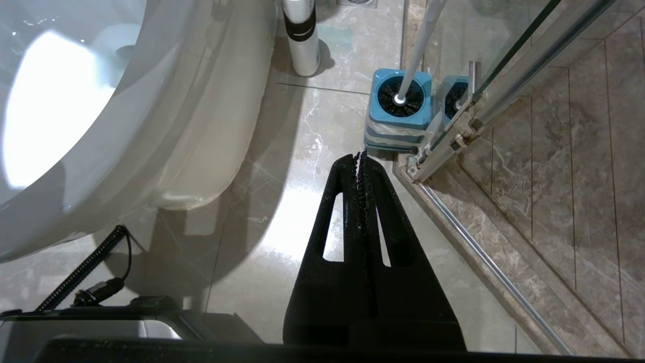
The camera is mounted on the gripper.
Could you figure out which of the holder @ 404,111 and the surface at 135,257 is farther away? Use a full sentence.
Comparing the surface at 135,257 and the holder @ 404,111, the more distant object is the surface at 135,257.
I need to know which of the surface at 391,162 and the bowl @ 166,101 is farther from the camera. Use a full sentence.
Comparing the surface at 391,162 with the bowl @ 166,101, the object at greater depth is the surface at 391,162.
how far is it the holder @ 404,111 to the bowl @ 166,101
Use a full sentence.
The direct distance between the holder @ 404,111 and the bowl @ 166,101 works out to 366 mm.
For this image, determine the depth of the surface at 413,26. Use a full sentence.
From where the picture was taken, the surface at 413,26 is about 691 mm away.
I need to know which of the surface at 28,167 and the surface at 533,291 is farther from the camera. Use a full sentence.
For the surface at 28,167 versus the surface at 533,291, the deeper object is the surface at 533,291.
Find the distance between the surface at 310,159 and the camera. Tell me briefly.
The surface at 310,159 sits 677 mm from the camera.
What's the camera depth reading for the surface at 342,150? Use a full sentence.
From the lens, the surface at 342,150 is about 681 mm away.
